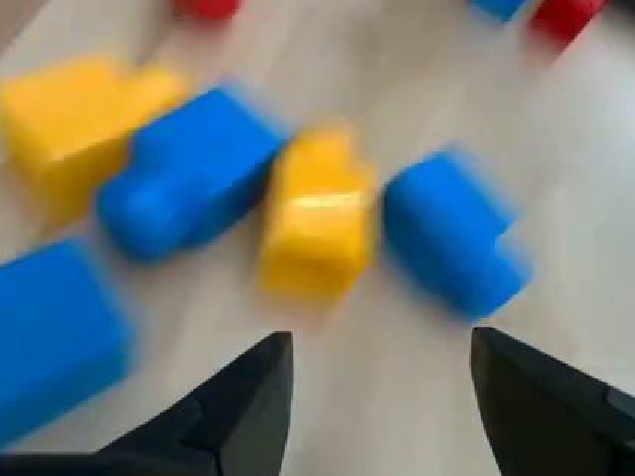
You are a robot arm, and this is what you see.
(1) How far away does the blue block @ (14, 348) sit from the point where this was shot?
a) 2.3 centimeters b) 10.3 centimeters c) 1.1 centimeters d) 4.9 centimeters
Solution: b
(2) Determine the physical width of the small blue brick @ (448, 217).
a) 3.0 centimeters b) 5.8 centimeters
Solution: b
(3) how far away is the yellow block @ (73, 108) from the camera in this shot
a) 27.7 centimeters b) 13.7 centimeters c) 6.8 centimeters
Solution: b
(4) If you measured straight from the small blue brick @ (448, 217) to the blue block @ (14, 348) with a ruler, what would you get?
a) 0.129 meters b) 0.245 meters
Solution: a
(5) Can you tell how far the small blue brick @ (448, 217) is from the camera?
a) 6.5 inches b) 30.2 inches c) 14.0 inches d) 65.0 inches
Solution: a
